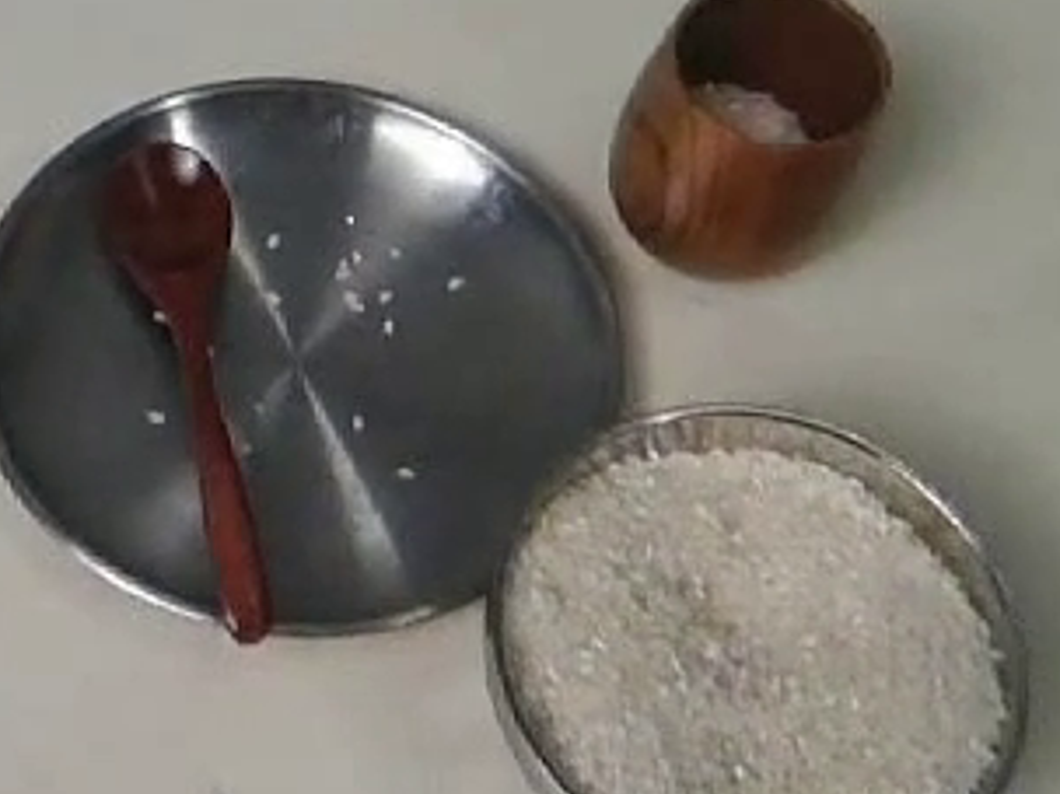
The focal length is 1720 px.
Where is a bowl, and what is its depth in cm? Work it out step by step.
Position in the image: (704, 424)
Endpoints: (488, 654), (1026, 654)
Span in pixels = 1026 - 488 = 538 px
True span ~ 14.1 cm
Depth = focal length * true span / span in pixels = 1720 * 14.1 / 538 = 45.1 cm
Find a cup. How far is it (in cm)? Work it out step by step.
Position in the image: (722, 197)
Endpoints: (640, 73), (847, 177)
Span in pixels = sqrt((847 - 640)**2 + (177 - 73)**2) = 232 px
True span ~ 6.9 cm
Depth = focal length * true span / span in pixels = 1720 * 6.9 / 232 = 51.2 cm
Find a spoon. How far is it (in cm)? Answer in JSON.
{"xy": [169, 222], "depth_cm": 55.4}
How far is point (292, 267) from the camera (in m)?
0.564
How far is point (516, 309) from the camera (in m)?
0.558
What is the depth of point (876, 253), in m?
0.587
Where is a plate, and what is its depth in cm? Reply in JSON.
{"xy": [418, 348], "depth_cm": 55.4}
